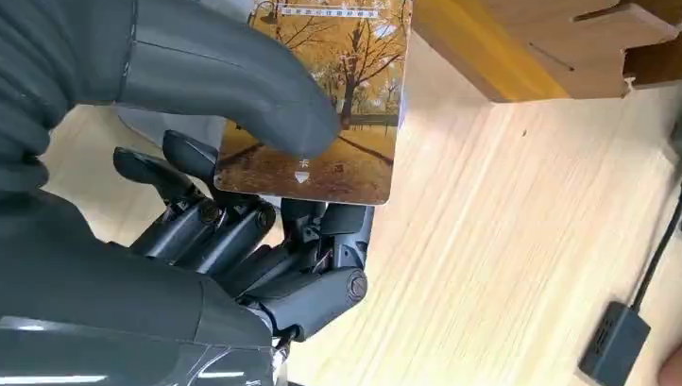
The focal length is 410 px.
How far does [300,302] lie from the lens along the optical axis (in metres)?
0.112

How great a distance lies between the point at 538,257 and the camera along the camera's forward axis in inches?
12.23

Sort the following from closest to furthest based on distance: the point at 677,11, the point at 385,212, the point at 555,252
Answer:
the point at 677,11 → the point at 385,212 → the point at 555,252

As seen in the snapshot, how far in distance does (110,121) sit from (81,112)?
0.012 m

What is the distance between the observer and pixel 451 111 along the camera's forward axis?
0.849 ft

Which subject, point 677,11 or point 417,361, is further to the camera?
point 417,361

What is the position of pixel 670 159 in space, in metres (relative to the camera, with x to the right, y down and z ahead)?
(0.294, -0.030, 0.370)

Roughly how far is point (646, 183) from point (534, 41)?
249 millimetres

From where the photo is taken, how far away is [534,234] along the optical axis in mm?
305

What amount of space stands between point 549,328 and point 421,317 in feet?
0.426

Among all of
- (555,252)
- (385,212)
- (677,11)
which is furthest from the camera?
(555,252)

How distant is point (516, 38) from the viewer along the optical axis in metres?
0.199

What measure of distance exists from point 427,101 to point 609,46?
0.320 ft

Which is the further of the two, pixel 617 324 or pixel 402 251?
pixel 617 324

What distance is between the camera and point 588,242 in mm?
334

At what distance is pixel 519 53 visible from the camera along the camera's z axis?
0.208 metres

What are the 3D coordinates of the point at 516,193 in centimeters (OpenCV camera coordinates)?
(12.4, 0.0, 29.2)

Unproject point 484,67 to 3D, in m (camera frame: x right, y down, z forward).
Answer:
(0.082, -0.072, 0.237)

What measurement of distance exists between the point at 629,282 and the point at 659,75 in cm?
25.6

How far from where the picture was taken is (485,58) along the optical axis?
0.749ft

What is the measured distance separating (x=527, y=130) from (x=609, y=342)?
0.198 meters

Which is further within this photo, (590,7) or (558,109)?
(558,109)

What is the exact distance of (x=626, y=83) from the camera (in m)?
0.190
